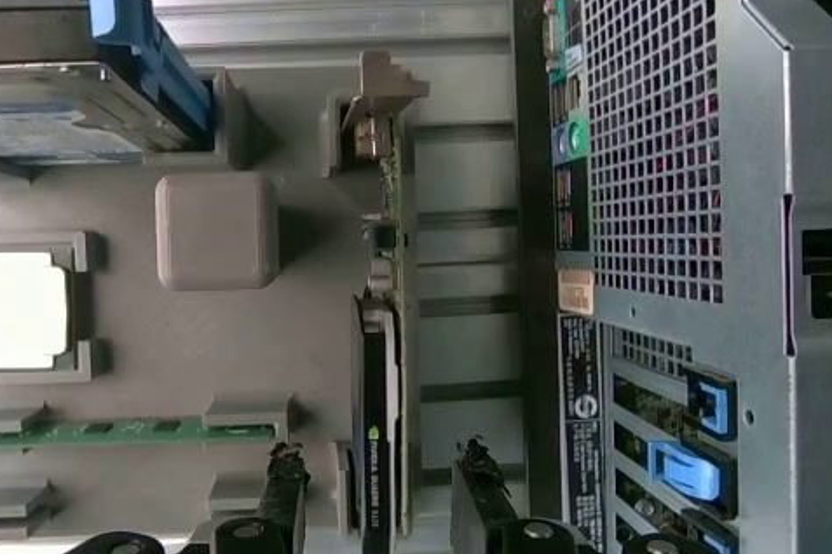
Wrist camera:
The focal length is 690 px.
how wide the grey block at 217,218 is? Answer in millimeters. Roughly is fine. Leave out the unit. 30
